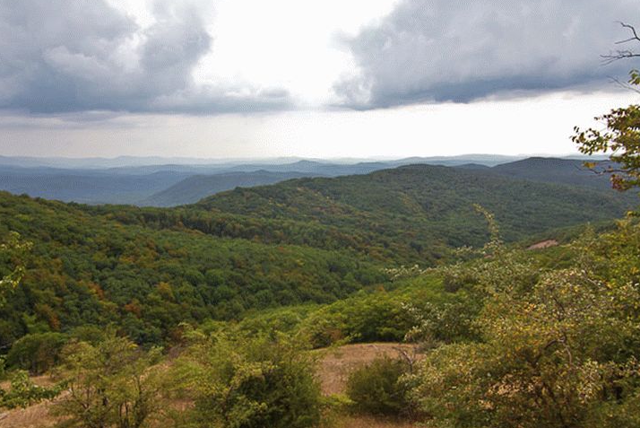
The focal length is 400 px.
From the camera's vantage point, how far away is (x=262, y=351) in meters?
9.91

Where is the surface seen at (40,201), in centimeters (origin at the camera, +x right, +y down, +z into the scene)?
(-5046, -218, 6955)

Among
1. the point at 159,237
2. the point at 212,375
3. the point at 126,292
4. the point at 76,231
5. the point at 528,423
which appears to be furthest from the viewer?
the point at 159,237

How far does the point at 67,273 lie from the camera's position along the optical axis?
43156 mm

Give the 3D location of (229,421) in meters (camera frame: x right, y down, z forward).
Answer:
(-2.00, 4.58, 8.67)

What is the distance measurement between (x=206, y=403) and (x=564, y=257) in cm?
1924

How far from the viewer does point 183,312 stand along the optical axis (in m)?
44.1

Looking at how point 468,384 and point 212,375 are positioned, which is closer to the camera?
point 468,384

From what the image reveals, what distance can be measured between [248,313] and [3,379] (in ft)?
152

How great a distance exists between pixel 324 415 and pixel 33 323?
1281 inches

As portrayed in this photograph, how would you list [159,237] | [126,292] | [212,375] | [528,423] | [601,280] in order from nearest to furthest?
[528,423], [601,280], [212,375], [126,292], [159,237]

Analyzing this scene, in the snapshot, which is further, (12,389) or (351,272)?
(351,272)

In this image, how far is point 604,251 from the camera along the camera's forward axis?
9.73 m

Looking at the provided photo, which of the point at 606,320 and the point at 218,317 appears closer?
the point at 606,320

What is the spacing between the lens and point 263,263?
2576 inches

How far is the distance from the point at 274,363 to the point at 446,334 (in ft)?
13.7

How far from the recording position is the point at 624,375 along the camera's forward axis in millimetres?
4820

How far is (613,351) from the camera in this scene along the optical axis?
5.88 m

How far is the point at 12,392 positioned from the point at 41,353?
2521 cm

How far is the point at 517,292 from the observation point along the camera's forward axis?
7.04 m

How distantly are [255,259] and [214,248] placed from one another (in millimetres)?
7261

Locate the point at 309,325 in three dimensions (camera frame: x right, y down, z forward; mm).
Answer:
(-317, 3143, 11253)

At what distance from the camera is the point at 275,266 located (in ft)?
212
